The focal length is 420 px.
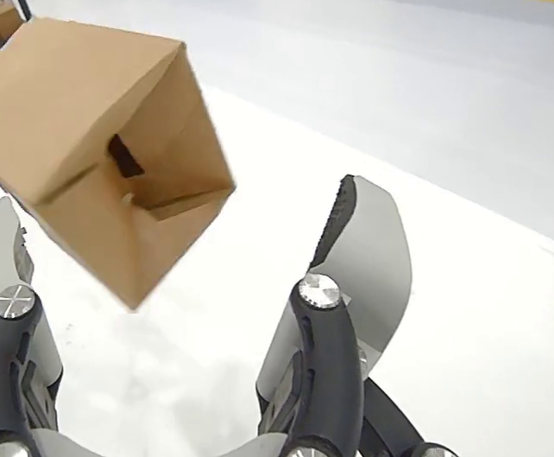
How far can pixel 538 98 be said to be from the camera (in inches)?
68.33

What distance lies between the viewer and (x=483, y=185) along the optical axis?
4.758 ft

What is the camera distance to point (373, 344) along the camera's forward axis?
0.097 m

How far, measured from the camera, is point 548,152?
1.534 metres

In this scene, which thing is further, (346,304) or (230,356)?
(230,356)

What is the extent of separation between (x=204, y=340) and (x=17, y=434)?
365mm

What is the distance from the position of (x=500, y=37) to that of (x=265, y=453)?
2.449m

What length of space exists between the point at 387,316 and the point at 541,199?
150.1cm

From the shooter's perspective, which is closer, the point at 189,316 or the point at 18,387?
the point at 18,387

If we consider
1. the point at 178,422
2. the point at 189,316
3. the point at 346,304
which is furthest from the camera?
the point at 189,316

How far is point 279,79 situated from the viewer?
2.031 meters

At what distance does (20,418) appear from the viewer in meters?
0.063

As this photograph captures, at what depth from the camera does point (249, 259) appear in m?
0.479

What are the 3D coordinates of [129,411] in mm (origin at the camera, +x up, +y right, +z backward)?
(-170, -136, -369)

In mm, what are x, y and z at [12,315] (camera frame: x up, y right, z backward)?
(-19, -56, -79)

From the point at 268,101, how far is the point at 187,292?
1.585 metres

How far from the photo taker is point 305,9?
2.598m
